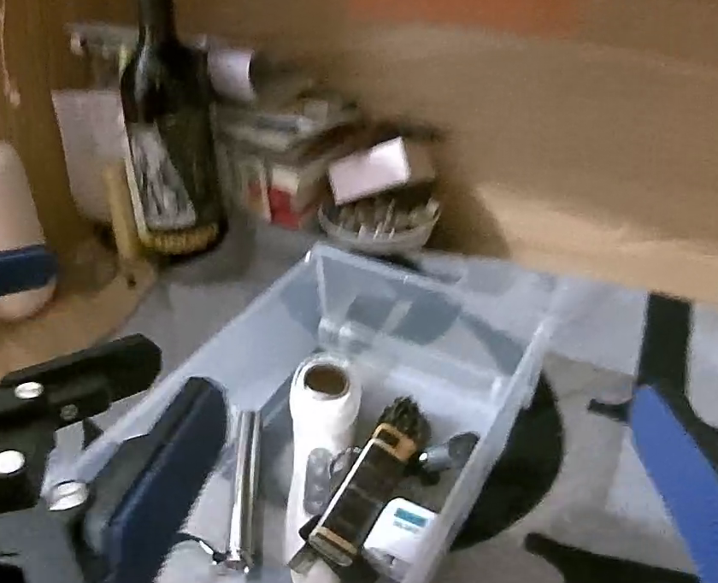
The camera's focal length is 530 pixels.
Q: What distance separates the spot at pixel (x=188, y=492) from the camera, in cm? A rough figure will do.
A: The camera is 9 cm from the spot at pixel (x=188, y=492).
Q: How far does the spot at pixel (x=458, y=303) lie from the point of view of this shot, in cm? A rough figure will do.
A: 31 cm.
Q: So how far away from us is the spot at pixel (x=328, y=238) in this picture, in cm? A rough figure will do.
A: About 45 cm.
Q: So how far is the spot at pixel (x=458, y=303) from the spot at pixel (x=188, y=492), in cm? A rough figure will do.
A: Straight line: 24 cm.
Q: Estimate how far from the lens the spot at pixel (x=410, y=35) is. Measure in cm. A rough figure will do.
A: It's about 42 cm away.
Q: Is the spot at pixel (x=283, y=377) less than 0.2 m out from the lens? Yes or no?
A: No
